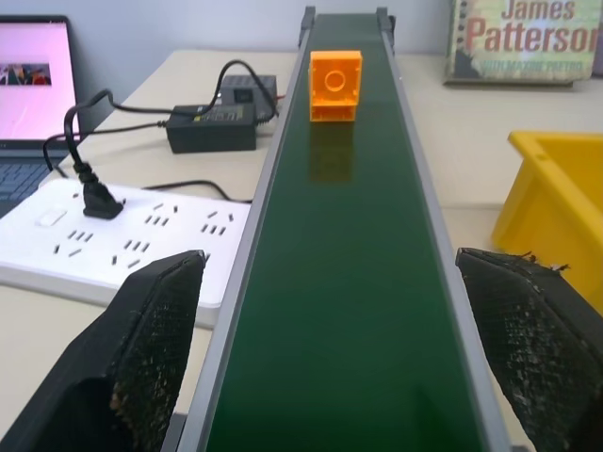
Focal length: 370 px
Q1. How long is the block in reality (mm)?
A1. 47 millimetres

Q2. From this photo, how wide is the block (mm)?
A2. 33 millimetres

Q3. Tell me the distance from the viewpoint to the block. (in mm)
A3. 237 millimetres

